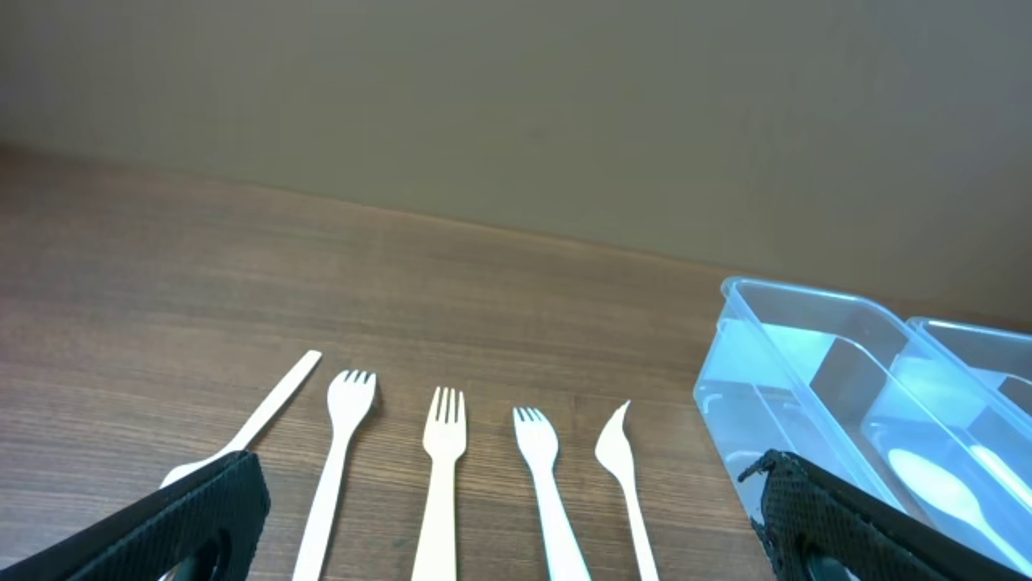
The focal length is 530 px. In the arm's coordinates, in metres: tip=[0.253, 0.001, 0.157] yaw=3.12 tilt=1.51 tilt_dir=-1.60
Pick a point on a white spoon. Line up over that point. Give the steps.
White spoon: pixel (926, 476)
Going straight down, the gripper lands: below the image
Offset right in the image ~ 0.311 m
Offset up in the image ~ 0.179 m
Image right, in the arm's axes = (cos(yaw), sin(yaw)) = (cos(3.12), sin(3.12)) = (-1.000, 0.022)
Image up, in the arm's axes = (-sin(yaw), cos(yaw)) = (-0.022, -1.000)
Move = offset right * image right + offset up * image up = 0.311 * (-1.000, 0.022) + 0.179 * (-0.022, -1.000) = (-0.315, -0.172) m
New position = tip + move = (0.253, 0.001) + (-0.315, -0.172) = (-0.062, -0.171) m
Length of the move = sqrt((-0.315)**2 + (-0.172)**2) = 0.359 m
Already lined up (within 0.02 m)? 0.359 >= 0.02, so no
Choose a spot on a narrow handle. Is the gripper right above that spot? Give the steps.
Narrow handle: pixel (439, 523)
Going straight down, the gripper lands: below the image
Offset right in the image ~ -0.008 m
Offset up in the image ~ 0.110 m
Image right, in the arm's axes = (cos(yaw), sin(yaw)) = (cos(3.12), sin(3.12)) = (-1.000, 0.022)
Image up, in the arm's axes = (-sin(yaw), cos(yaw)) = (-0.022, -1.000)
Move = offset right * image right + offset up * image up = -0.008 * (-1.000, 0.022) + 0.110 * (-0.022, -1.000) = (0.006, -0.110) m
New position = tip + move = (0.253, 0.001) + (0.006, -0.110) = (0.259, -0.109) m
Length of the move = sqrt(0.006**2 + (-0.110)**2) = 0.110 m
Lined up (within 0.02 m)? 0.110 >= 0.02, so no
